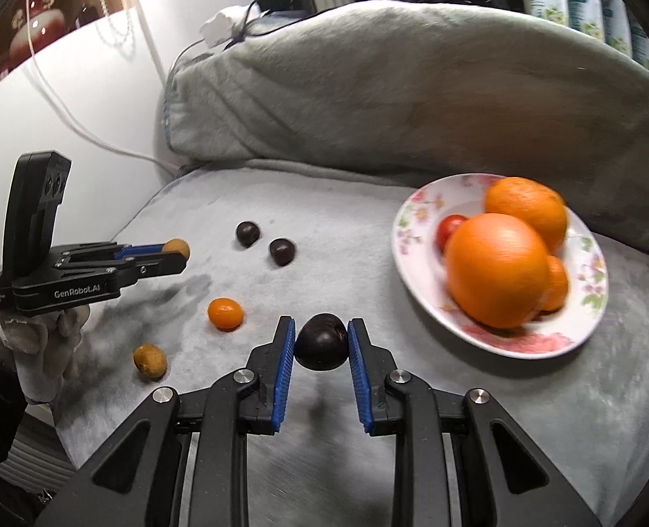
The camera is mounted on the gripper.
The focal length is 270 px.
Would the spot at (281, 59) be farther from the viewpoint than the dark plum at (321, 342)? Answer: yes
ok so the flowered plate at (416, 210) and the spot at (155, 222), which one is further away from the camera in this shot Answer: spot at (155, 222)
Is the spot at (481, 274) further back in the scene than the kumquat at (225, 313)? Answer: no
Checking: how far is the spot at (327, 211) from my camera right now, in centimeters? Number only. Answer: 26.6
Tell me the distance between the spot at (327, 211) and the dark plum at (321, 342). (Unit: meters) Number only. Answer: 0.181
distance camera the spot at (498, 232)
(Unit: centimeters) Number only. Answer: 11.8
